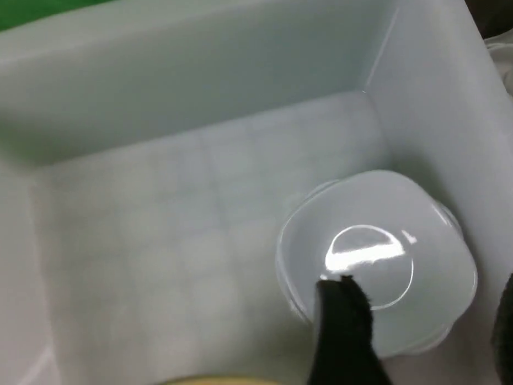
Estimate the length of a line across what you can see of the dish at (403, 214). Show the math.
Real size ~ 12.7 cm
Edge pixels: (300, 206), (455, 323)
Size in the image = sqrt((455 - 300)**2 + (323 - 206)**2) = 194 px
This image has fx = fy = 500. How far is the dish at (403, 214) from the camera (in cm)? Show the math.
Distance = focal length * real size / size in the image = 500 * 12.7 / 194 = 32.7 cm
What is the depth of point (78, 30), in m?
0.338
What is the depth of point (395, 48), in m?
0.372
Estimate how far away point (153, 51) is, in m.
0.358
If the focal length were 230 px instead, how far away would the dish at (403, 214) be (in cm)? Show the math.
Distance = focal length * real size / size in the image = 230 * 12.7 / 194 = 15.1 cm
